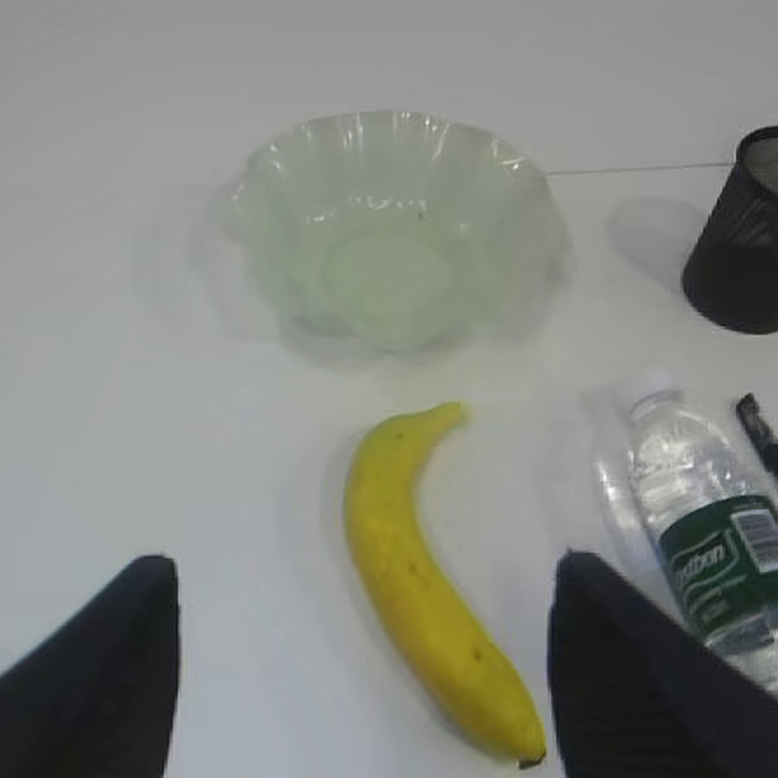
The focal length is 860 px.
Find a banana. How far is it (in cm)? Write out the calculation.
Pixel: (429, 585)
Edge pixels: (392, 417), (471, 742)
Apparent size = √((471 - 392)² + (742 - 417)²) = 334 px
True size ≈ 16.6 cm
Depth = focal length × true size / apparent size = 860 × 16.6 / 334 = 42.7 cm
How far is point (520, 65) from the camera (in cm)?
74.2
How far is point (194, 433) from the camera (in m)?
0.491
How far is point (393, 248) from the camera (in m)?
0.588
